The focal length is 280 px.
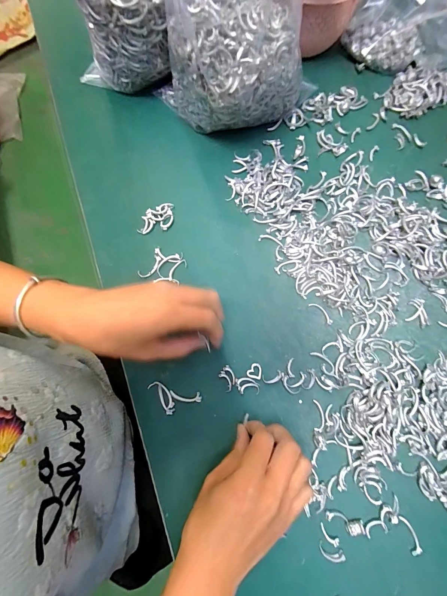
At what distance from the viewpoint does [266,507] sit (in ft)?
0.660

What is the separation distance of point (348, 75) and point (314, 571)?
1.833 ft

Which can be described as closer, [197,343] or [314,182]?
[197,343]

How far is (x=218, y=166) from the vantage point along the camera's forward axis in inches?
13.53

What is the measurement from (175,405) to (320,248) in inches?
8.94

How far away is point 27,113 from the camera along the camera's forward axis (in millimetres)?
1204

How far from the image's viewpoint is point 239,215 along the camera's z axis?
1.087 feet

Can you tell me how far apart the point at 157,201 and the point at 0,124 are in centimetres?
140.4

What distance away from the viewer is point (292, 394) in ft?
0.925

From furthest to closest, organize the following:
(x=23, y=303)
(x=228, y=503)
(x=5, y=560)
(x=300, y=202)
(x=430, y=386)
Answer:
(x=300, y=202)
(x=430, y=386)
(x=23, y=303)
(x=228, y=503)
(x=5, y=560)

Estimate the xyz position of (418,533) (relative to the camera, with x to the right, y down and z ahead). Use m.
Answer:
(0.175, 0.211, 0.250)

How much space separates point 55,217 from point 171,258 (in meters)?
1.019

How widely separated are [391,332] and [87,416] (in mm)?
315

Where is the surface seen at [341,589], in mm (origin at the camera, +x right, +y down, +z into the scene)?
(102, 252, 242)

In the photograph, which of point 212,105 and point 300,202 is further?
point 300,202

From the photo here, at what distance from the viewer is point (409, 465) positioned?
26.2 centimetres

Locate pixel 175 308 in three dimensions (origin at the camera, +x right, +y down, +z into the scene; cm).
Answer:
(-3.7, 0.8, 21.6)

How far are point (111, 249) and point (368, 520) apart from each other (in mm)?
374

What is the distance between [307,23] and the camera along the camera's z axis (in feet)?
1.059

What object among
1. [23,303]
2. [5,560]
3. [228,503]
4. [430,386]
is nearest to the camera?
[5,560]

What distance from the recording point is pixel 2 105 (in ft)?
4.008

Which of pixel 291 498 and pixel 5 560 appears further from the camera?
pixel 291 498

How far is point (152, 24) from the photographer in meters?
0.284
